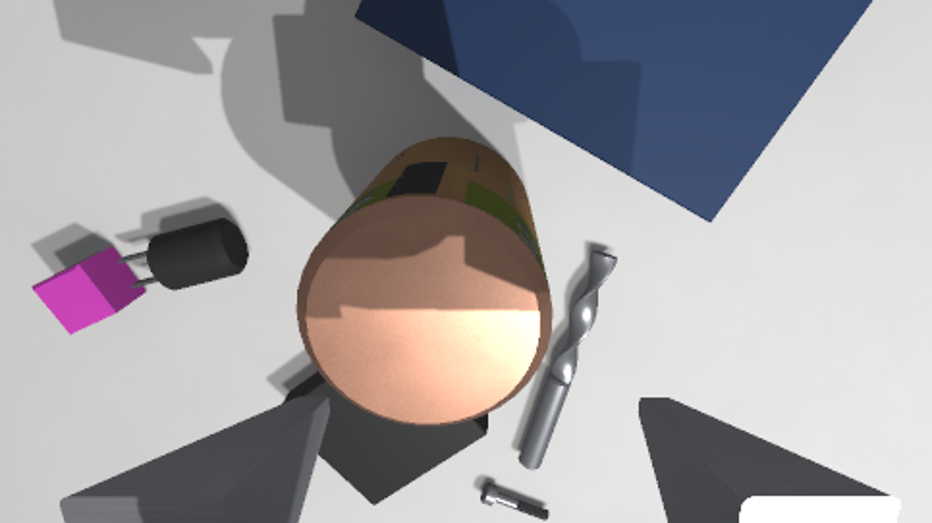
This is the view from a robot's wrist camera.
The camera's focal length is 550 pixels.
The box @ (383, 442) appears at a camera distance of 28 cm.
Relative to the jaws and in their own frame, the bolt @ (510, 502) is 1 cm right, 15 cm down and 14 cm forward.
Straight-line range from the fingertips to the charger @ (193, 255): 17 cm.
